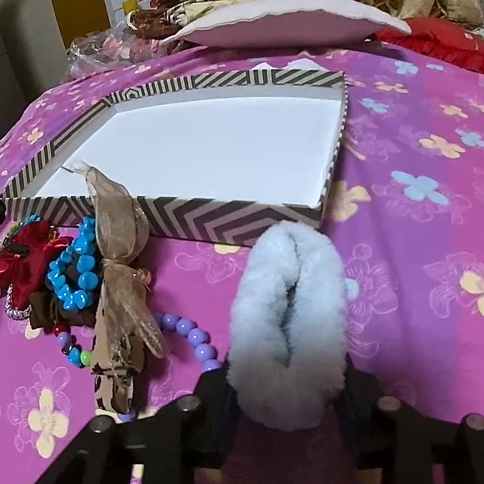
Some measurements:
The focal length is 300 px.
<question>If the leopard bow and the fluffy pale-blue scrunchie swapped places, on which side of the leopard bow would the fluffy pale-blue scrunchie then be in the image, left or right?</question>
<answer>left</answer>
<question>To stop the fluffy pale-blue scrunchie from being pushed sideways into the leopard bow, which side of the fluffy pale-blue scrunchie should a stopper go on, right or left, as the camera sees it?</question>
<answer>left</answer>
